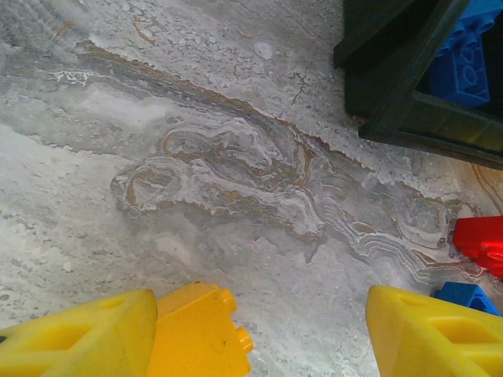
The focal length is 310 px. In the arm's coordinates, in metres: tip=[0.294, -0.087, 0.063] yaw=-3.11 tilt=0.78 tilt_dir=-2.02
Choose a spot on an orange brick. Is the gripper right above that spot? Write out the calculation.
Orange brick: at (196, 334)
Going straight down, the gripper lands at: (234, 297)
Offset right in the image ≈ -0.014 m
Offset up in the image ≈ -0.011 m
Image right, in the arm's axes = (cos(yaw), sin(yaw)) = (cos(-3.11), sin(-3.11)) = (-1.000, -0.032)
Image up, in the arm's axes = (-sin(yaw), cos(yaw)) = (0.032, -1.000)
Move = offset right × image right + offset up × image up = -0.014 × (-1.000, -0.032) + (-0.011) × (0.032, -1.000) = (0.014, 0.011) m
Target = tip + move = (0.294, -0.087) + (0.014, 0.011) = (0.308, -0.076) m
Length of the move = √(0.014² + 0.011²) = 0.018 m
Lined up (within 0.02 m)? 0.018 < 0.02, so yes
